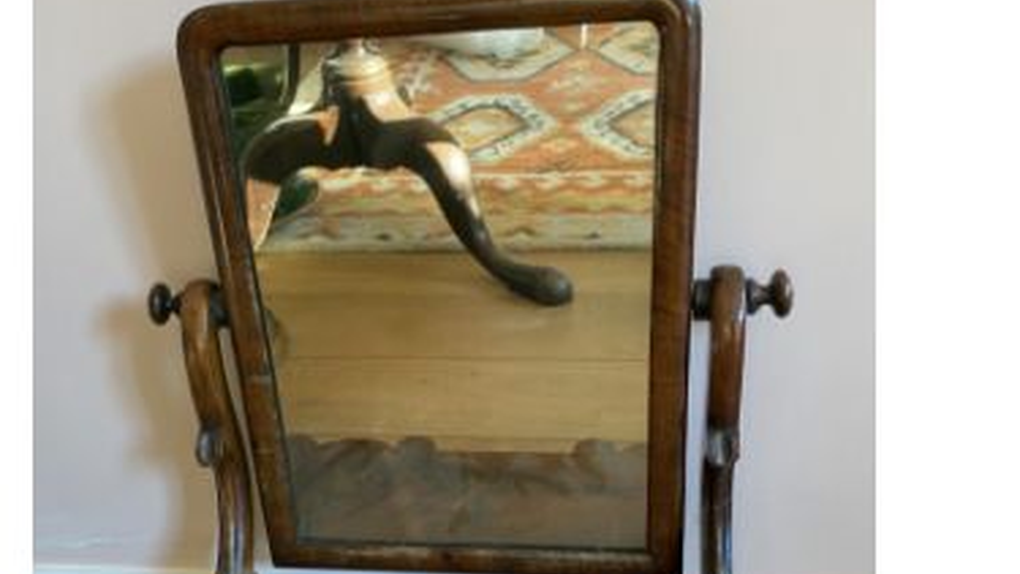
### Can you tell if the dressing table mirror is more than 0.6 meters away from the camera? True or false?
true

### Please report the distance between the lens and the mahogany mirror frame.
around 1.35 meters

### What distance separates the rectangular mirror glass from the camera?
around 1.40 meters

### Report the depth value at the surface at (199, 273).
around 1.51 meters

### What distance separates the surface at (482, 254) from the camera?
around 1.39 meters

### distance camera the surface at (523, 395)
around 1.43 meters

